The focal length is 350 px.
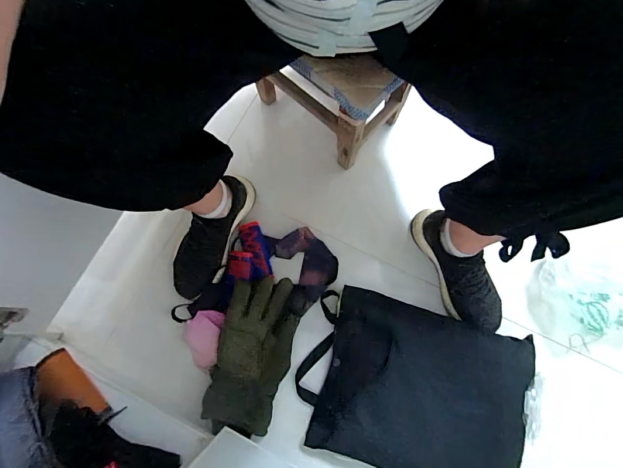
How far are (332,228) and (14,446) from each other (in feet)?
1.92

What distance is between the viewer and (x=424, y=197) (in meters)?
0.79

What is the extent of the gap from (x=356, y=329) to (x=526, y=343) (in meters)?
0.28

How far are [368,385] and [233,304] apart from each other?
26.5 centimetres

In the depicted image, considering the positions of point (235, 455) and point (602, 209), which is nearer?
point (602, 209)

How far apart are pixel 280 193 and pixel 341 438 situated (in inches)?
19.32

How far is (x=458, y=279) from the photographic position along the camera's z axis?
63.0cm

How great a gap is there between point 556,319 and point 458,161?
34.2cm

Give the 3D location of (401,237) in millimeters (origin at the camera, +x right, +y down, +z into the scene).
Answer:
(182, 7, 715)

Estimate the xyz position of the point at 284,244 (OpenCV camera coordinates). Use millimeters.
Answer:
(-53, 21, 683)

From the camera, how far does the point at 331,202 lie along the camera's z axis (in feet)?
2.54

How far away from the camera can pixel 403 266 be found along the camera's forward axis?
0.70 m

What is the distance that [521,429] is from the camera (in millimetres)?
548

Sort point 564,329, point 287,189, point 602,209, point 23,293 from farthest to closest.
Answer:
1. point 287,189
2. point 564,329
3. point 23,293
4. point 602,209

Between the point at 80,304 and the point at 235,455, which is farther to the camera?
the point at 80,304

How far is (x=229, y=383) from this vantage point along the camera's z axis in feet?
1.92

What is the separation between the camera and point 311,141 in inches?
31.34

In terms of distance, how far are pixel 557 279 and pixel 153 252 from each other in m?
0.75

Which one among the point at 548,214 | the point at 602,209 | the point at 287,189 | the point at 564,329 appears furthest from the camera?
the point at 287,189

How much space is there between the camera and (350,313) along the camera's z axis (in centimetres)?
60.0

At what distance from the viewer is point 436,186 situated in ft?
2.49

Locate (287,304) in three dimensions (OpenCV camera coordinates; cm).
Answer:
(-4.4, 12.8, 64.0)
